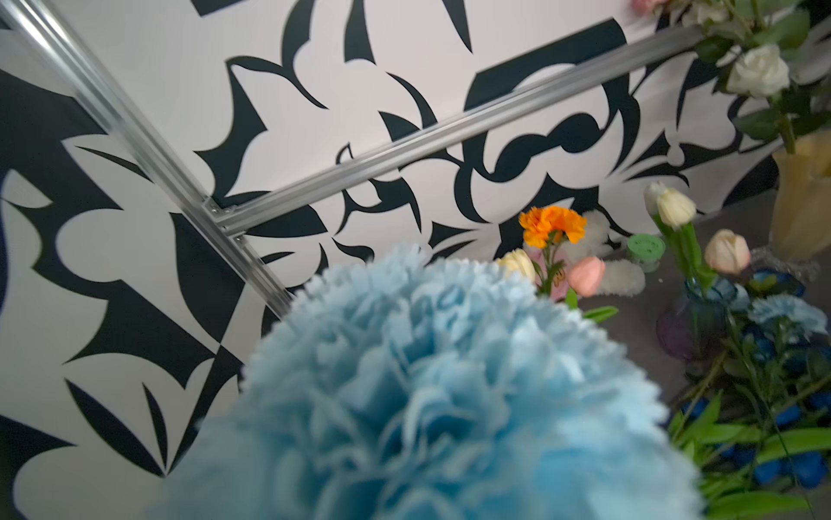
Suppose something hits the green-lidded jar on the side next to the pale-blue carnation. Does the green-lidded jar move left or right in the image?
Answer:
Right
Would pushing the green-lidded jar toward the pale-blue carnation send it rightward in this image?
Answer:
No
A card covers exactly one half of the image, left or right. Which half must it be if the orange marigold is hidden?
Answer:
Right
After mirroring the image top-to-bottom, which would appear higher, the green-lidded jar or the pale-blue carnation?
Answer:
The pale-blue carnation
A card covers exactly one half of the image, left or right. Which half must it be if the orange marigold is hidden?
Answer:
Right
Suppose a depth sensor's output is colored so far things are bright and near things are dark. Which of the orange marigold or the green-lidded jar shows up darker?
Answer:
The orange marigold
